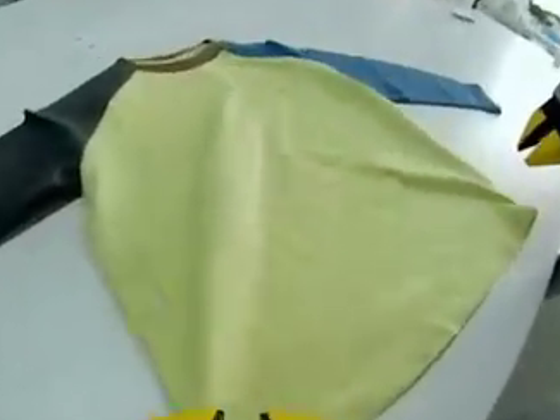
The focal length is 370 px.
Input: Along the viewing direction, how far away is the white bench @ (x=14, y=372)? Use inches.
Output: roughly 5.7 inches
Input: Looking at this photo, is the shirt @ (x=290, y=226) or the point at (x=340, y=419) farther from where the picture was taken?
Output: the shirt @ (x=290, y=226)
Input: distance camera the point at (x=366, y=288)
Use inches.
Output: roughly 8.9 inches
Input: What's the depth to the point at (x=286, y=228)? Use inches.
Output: roughly 9.7 inches
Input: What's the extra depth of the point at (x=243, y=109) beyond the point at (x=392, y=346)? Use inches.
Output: roughly 5.3 inches
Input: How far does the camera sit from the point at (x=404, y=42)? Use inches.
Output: roughly 24.6 inches
